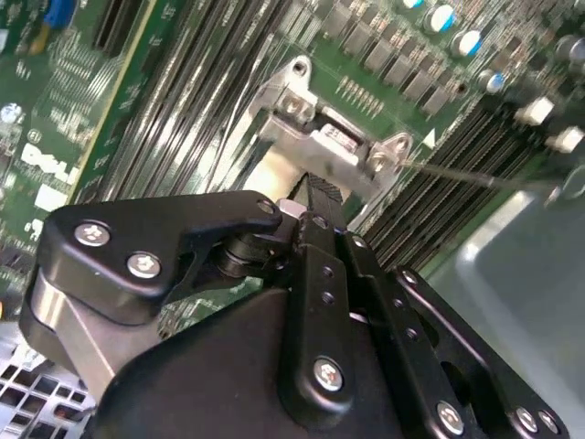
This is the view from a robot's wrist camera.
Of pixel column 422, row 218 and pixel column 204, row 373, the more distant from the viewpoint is pixel column 422, row 218.
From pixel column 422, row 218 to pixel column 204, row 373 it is 14.8cm.
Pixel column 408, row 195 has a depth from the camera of 17.6cm.
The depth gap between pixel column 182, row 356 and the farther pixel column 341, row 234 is 7.2cm.
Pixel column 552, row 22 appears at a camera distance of 14.3cm.
